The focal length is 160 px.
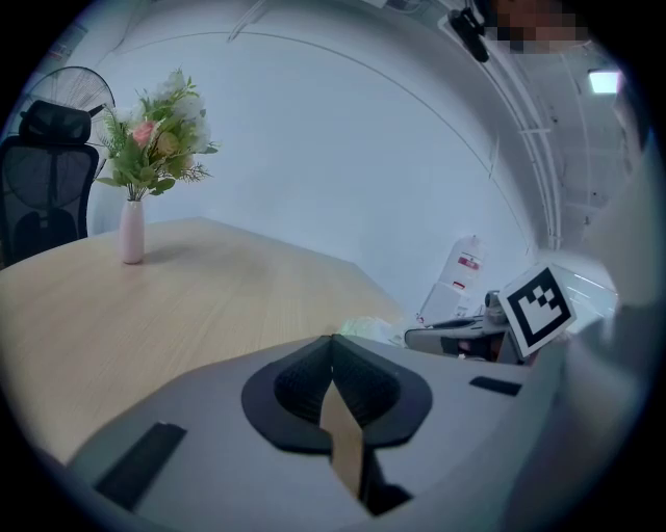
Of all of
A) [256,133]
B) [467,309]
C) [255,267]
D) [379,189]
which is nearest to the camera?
[255,267]

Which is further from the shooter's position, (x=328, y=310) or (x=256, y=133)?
(x=256, y=133)

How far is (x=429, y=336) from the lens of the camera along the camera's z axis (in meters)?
0.154

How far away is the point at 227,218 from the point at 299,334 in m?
0.829

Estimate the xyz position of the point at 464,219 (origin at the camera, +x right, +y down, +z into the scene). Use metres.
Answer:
(1.208, -0.387, 1.142)

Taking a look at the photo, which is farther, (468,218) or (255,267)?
(468,218)

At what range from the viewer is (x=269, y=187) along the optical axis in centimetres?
77.6

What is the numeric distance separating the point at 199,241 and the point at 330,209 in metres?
0.677

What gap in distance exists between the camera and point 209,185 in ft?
2.258

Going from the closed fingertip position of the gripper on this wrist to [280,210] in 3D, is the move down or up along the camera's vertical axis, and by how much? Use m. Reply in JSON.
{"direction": "up", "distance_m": 0.344}

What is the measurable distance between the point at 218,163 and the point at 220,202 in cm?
22.0

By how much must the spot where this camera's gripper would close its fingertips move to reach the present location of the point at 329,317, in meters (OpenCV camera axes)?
(-0.012, 0.067, 0.219)

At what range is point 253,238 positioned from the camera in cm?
70.0

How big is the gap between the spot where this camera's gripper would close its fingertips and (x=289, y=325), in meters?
0.178

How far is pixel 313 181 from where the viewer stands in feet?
2.692

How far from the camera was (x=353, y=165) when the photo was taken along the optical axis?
838 millimetres

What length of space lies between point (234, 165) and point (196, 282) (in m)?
0.766

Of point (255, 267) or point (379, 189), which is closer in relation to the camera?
point (255, 267)

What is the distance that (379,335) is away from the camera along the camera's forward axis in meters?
0.209

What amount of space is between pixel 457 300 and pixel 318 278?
1.176 metres

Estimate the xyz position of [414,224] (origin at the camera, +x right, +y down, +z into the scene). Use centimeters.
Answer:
(60.5, -27.2, 104.3)

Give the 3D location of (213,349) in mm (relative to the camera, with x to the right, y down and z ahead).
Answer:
(-146, 109, 153)

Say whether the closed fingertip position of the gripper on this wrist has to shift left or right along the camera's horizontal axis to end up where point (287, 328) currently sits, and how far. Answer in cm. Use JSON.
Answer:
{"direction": "left", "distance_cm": 8.2}

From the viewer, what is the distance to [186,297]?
204 mm

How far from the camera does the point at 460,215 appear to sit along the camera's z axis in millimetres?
1118

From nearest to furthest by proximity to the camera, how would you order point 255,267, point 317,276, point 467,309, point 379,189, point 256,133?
point 255,267 → point 317,276 → point 256,133 → point 379,189 → point 467,309

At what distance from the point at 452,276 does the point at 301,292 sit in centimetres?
134.2
